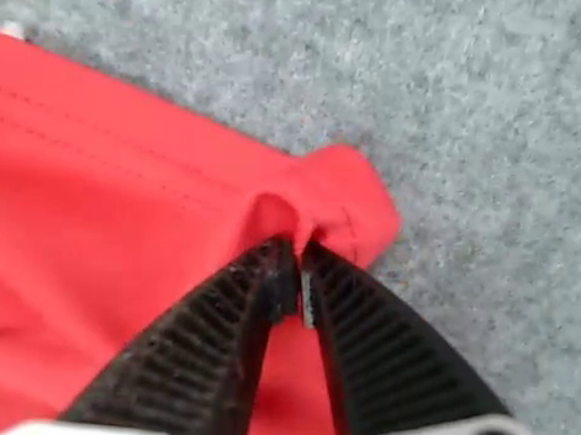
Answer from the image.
Input: Depth of the spot at (549, 380) from the viewer, in cm? Round it. Answer in JSON.
Output: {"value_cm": 15}
Input: Quick one: the spot at (236, 8) or the spot at (434, 313), which is farther out from the camera? Answer in JSON.
Output: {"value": "spot at (434, 313)"}
Input: So how far away from us is the red shirt @ (98, 202) in this picture, in cm? Round it. Answer in JSON.
Output: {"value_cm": 13}
Input: how far away is the spot at (88, 105) from the camera in this shot
In cm, please. Round it. Answer in JSON.
Output: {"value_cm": 12}
Input: what is distance of the spot at (186, 116) to the camera
In cm, please. Round it. Answer in JSON.
Output: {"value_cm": 12}
Input: Depth of the spot at (59, 72) from the viewer, in cm? Round it. Answer in JSON.
Output: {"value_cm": 12}
Input: Measure how far the red shirt @ (98, 202) and the spot at (549, 380) are from each other. In cm, please. Round it. Answer in JSON.
Output: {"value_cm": 12}
Input: Depth reading at the spot at (535, 185), in cm? Round it. Answer in JSON.
Output: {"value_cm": 13}
